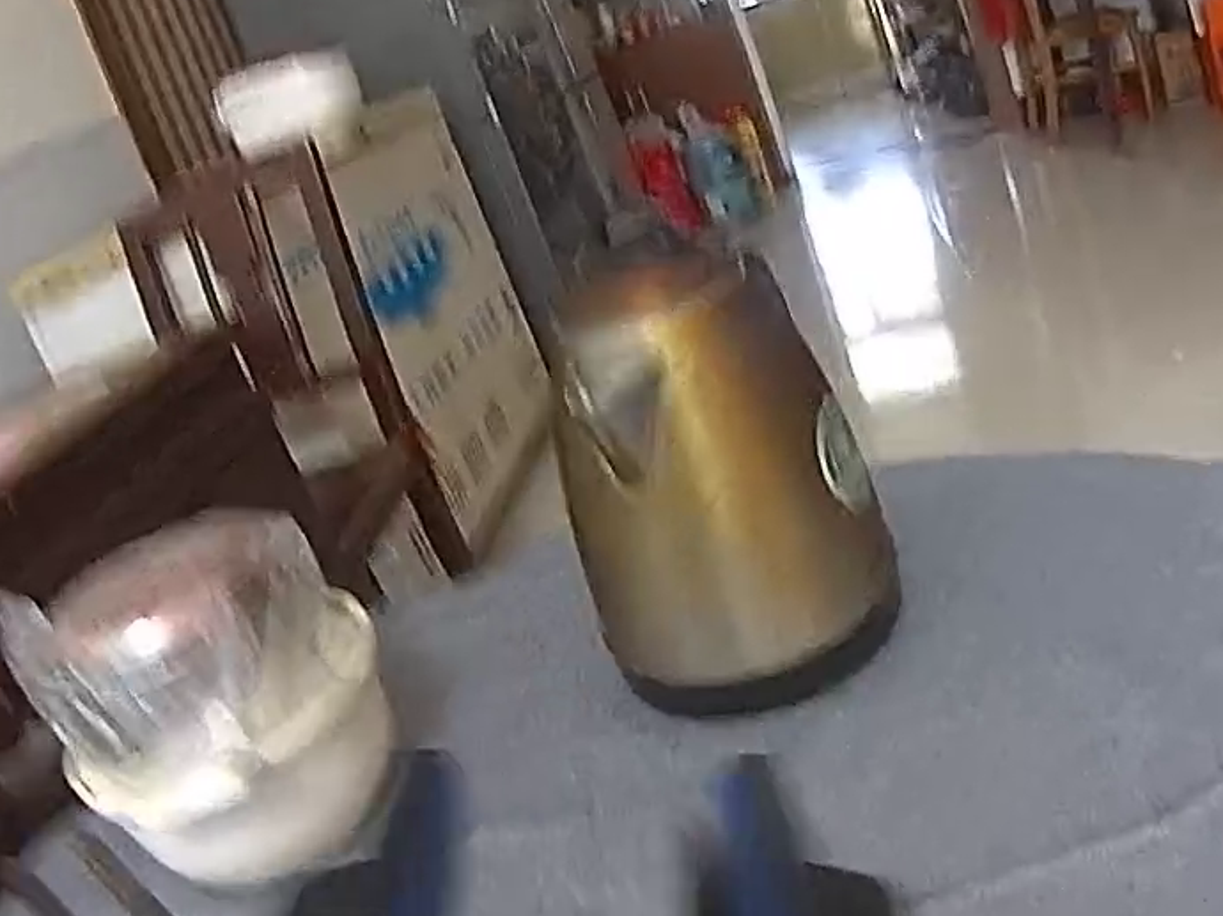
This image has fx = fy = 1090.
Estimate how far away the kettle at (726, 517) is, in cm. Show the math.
Real size ≈ 20.9 cm
Edges: (649, 259), (781, 702)
Size in pixels = √((781 - 649)² + (702 - 259)²) = 462 px
Distance = focal length · real size / size in pixels = 1090 · 20.9 / 462 = 49.3 cm
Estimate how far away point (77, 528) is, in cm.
73.7
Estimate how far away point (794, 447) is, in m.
0.48
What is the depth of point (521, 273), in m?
2.75
